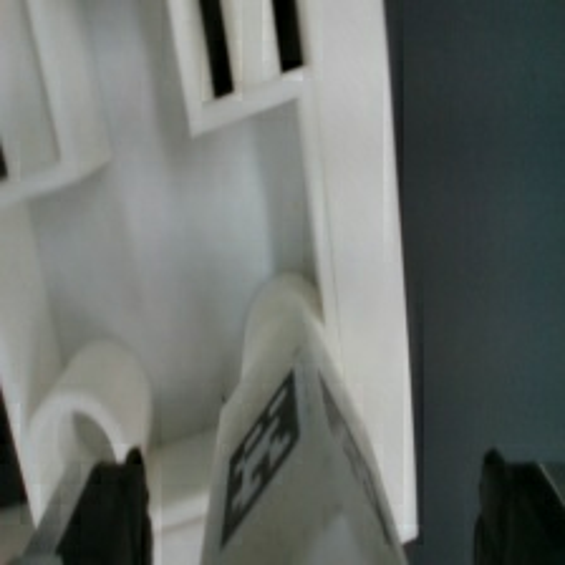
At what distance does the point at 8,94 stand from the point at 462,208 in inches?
5.94

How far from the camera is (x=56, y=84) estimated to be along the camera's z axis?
10.9 centimetres

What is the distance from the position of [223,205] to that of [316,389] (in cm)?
6.7

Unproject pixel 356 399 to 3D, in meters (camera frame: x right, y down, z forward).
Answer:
(0.023, 0.022, 0.128)

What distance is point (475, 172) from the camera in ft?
0.482

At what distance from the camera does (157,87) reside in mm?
135

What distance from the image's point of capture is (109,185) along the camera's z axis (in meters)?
0.139

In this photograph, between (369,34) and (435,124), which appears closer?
(369,34)

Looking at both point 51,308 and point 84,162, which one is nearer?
point 84,162

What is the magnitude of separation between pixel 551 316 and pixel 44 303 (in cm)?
19.2

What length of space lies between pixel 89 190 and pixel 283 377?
0.084 m

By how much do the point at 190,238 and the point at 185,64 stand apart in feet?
0.139

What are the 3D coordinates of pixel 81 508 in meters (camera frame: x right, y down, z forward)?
(-0.036, 0.023, 0.071)

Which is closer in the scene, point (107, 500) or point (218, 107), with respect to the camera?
point (107, 500)

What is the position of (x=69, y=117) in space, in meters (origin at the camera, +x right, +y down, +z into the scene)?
(-0.061, -0.025, 0.112)

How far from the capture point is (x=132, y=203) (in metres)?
0.140

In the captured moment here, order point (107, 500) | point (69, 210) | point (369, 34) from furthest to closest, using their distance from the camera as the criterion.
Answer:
point (69, 210) > point (369, 34) > point (107, 500)

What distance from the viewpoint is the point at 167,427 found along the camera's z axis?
0.154 m

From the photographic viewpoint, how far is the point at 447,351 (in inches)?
6.20

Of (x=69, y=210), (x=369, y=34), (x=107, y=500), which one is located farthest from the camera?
(x=69, y=210)

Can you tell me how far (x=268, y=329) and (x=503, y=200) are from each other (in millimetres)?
93

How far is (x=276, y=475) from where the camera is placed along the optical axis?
77mm

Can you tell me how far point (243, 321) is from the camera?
0.150m
